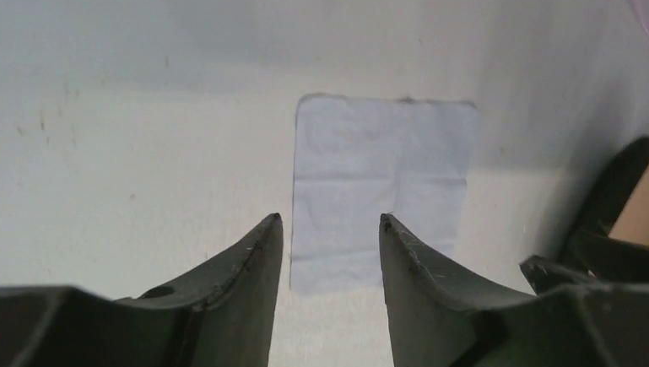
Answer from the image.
Estimate the distance that separates pixel [218, 42] and pixel [366, 362]. Use a full sentence. Measured in 3D, the distance from pixel [218, 42] to pixel [366, 362] is 10.4 in.
In this picture, how far from the camera is pixel [229, 20]? Use a full sentence. The depth of pixel [229, 20] is 7.5 in.
Pixel [260, 27] is how far from pixel [229, 20]? Use a full sentence. The straight-line distance between pixel [229, 20] and pixel [260, 27] is 0.6 in.
Can you estimate how far pixel [411, 11] is from pixel [287, 355]? Use a full sentence. The distance separating pixel [287, 355] and pixel [411, 11] is roughly 10.0 in.
At what distance from the camera does pixel [411, 11] appear? Use a full sentence. The depth of pixel [411, 11] is 8.6 in.
Is the camera closer to pixel [218, 42] than to pixel [287, 355]? True or false? true
